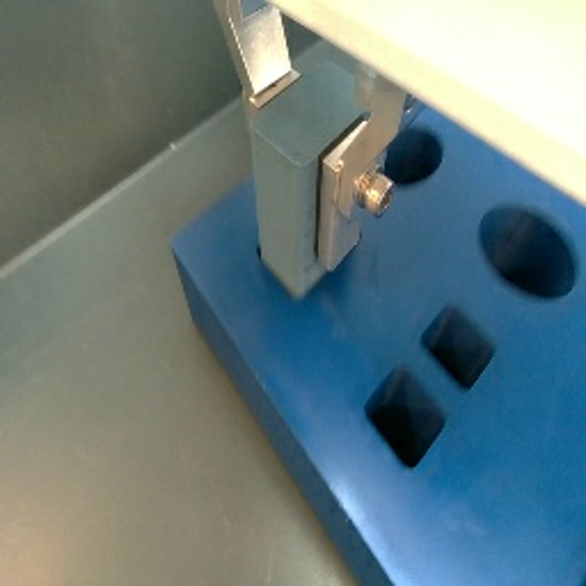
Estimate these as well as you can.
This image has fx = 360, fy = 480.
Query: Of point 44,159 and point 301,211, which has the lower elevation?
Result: point 44,159
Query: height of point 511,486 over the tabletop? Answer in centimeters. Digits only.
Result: 5.1
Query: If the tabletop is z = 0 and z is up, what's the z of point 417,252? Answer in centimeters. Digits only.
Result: 5.3
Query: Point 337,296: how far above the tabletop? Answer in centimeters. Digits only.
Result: 5.1
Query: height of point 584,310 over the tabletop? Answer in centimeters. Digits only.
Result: 5.4
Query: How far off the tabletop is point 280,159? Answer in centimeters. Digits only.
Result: 9.7
